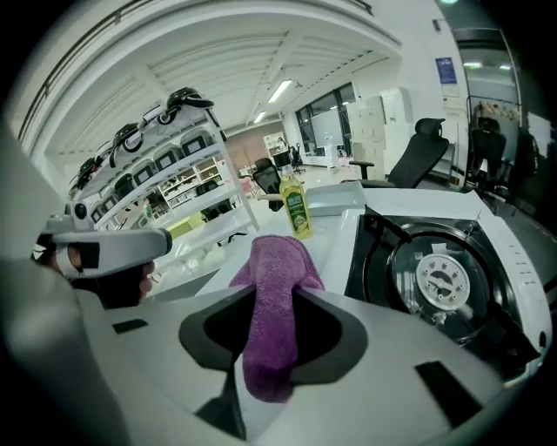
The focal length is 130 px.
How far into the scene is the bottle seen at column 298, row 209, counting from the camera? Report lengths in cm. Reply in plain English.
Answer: The bottle seen at column 298, row 209 appears at a camera distance of 28.4 cm.
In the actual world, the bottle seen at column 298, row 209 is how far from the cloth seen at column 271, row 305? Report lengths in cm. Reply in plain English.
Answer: The actual distance between the bottle seen at column 298, row 209 and the cloth seen at column 271, row 305 is close to 22.6 cm.
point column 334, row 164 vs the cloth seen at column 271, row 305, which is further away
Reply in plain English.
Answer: Out of point column 334, row 164 and the cloth seen at column 271, row 305, the one further from the camera is point column 334, row 164.
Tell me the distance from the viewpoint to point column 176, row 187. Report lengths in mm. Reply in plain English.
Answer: Point column 176, row 187 appears at a camera distance of 5167 mm.
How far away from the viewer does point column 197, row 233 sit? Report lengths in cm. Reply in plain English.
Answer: From the viewpoint of this photo, point column 197, row 233 is 159.1 cm away.
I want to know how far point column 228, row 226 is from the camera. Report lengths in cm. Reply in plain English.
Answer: Looking through the camera, point column 228, row 226 is about 141.0 cm away.
